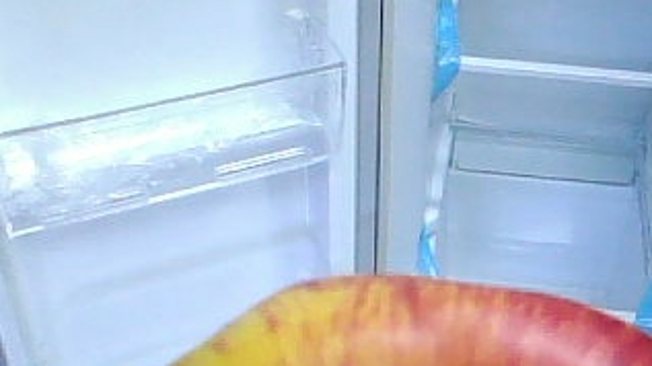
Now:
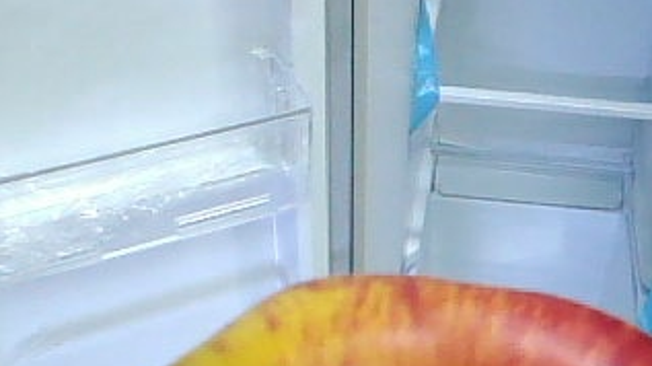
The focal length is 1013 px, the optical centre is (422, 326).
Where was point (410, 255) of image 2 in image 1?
[429, 224]
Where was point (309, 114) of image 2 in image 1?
[342, 69]
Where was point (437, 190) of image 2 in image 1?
[454, 165]
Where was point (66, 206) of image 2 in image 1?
[118, 152]
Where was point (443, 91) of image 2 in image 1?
[463, 61]
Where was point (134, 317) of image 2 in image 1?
[174, 266]
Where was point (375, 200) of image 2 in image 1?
[399, 162]
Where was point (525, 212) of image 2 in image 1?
[540, 186]
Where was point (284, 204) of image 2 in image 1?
[318, 156]
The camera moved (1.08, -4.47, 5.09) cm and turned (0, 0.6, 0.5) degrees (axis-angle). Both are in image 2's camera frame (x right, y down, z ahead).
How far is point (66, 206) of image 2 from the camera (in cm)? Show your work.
In image 1: (118, 152)
Lens distortion: small
With the camera's turn undone = (118, 152) rotated by (0, -0.6, -0.5) degrees = (105, 154)
Disparity in y = 154 - 206 = -52 px
Pixels from centre = 154 - 326 = -172 px
Depth = (focal length * move down - pixels from centre * move ahead) / disparity = (1013 * (-4.47) - (-172) * 5.09) / (-52) = (-4528.11 - (-875.48)) / (-52) = -3652.63 / (-52) = 70.2 cm
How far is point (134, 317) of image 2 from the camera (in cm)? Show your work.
In image 1: (174, 266)
Lens distortion: small
With the camera's turn undone = (174, 266) rotated by (0, -0.6, -0.5) degrees = (162, 268)
Disparity in y = 268 - 317 = -49 px
Pixels from centre = 268 - 326 = -58 px
Depth = (focal length * move down - pixels from centre * move ahead) / disparity = (1013 * (-4.47) - (-58) * 5.09) / (-49) = (-4528.11 - (-295.22)) / (-49) = -4232.89 / (-49) = 86.4 cm
